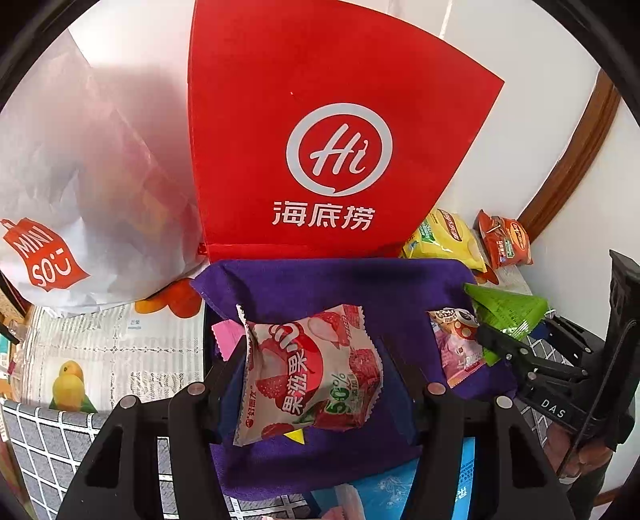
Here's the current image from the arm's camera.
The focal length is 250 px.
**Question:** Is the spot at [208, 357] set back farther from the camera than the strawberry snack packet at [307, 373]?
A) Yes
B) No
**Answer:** A)

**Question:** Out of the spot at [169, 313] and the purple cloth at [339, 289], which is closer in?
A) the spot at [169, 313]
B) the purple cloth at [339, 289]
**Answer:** A)

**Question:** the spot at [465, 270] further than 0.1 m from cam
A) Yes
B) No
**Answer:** A)

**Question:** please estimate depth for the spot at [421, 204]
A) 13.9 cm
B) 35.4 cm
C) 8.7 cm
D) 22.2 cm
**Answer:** D)

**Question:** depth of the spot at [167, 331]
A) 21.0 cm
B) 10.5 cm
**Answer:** A)

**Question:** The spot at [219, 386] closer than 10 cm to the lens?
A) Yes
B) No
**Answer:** A)

